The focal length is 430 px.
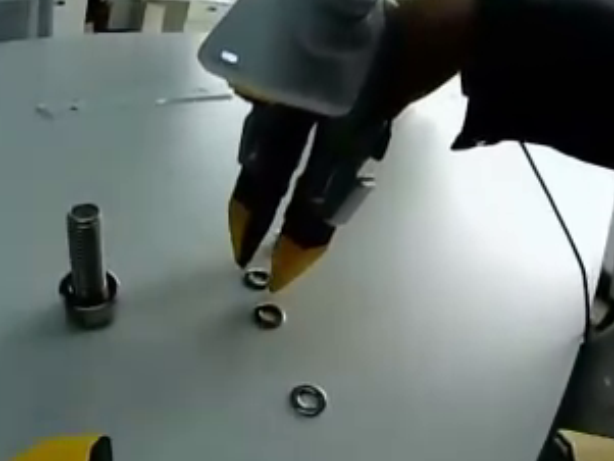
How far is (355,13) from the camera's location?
0.15m

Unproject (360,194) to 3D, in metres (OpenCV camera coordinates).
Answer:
(0.029, -0.019, 0.233)

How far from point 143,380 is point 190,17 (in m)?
3.32

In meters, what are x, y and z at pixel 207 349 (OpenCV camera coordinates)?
(-0.055, 0.065, 0.225)

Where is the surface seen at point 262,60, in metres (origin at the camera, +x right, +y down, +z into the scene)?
(-0.018, -0.068, 0.161)

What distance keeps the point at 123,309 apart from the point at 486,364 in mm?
238

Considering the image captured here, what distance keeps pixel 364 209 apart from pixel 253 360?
23.4cm

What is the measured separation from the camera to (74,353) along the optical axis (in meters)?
0.20

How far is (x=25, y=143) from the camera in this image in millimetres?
375

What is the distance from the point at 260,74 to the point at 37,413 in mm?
181

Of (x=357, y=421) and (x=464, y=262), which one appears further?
(x=464, y=262)

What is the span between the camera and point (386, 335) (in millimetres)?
271

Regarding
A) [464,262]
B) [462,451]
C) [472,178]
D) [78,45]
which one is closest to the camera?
[462,451]

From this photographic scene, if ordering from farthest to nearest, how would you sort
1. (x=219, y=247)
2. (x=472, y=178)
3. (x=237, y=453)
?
(x=472, y=178) > (x=219, y=247) > (x=237, y=453)

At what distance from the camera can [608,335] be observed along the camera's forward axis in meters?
0.29

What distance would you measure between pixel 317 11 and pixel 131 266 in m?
0.20

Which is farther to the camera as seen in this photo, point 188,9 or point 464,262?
point 188,9

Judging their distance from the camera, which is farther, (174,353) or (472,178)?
(472,178)

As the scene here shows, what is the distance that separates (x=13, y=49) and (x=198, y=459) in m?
0.94

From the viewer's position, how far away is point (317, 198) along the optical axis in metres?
0.23

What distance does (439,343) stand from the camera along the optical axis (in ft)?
0.91

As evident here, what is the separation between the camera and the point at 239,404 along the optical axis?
0.20m

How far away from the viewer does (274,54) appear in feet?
0.52
